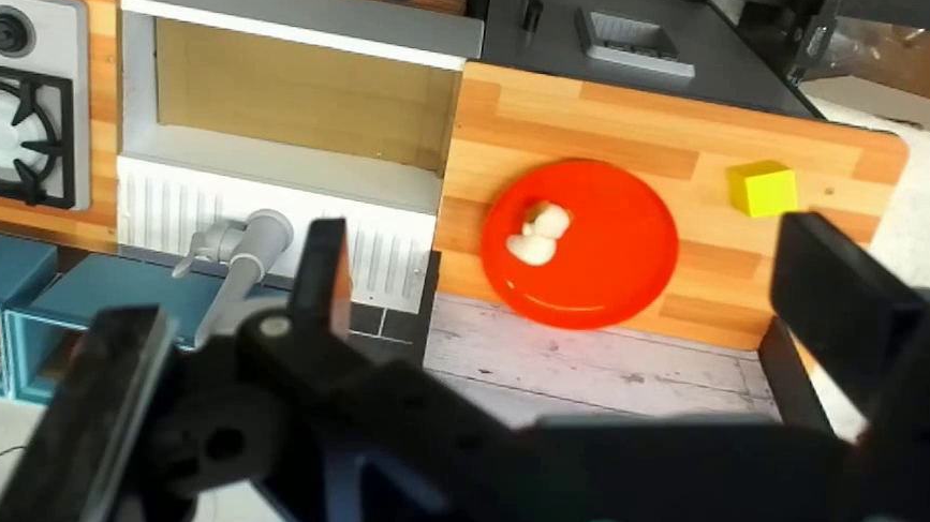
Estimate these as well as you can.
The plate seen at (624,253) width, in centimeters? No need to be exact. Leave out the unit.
19
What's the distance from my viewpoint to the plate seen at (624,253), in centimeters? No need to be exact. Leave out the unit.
76
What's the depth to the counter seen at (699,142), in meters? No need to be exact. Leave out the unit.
0.72
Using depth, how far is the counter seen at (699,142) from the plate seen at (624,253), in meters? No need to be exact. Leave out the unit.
0.13
